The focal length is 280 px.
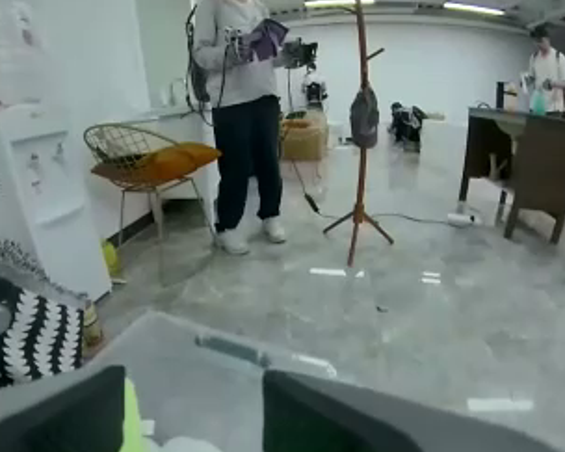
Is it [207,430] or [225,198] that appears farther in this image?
[225,198]

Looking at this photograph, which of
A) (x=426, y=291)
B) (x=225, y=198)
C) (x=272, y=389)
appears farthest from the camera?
(x=225, y=198)

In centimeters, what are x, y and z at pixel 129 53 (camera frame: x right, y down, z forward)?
(-83.8, -105.0, 136.6)

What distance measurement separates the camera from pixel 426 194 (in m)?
2.615

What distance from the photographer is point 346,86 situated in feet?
17.621

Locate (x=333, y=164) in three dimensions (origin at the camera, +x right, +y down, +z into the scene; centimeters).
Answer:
(69.1, -80.5, 384.8)

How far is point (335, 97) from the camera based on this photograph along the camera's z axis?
17.909 ft

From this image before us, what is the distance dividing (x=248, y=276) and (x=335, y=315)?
44.6cm

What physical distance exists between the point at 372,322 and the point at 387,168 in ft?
9.503

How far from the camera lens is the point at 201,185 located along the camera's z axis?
1.762 m

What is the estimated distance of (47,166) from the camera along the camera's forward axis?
2.471ft

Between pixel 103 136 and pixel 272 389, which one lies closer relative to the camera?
pixel 272 389

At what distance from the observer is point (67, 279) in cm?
86.5

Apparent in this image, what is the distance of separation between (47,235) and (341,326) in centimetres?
110.9

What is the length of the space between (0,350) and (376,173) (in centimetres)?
347.1

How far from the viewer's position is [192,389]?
1.951 feet

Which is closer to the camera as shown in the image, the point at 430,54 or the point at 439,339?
the point at 439,339

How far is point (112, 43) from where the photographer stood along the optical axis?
121.2cm

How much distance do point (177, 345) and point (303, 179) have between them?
2.661 meters

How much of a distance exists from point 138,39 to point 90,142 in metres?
0.901

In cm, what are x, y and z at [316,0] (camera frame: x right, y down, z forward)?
(84.0, -397.1, 451.1)

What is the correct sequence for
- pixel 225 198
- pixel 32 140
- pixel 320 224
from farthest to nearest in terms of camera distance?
pixel 320 224, pixel 225 198, pixel 32 140

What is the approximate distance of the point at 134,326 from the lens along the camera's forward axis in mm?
540
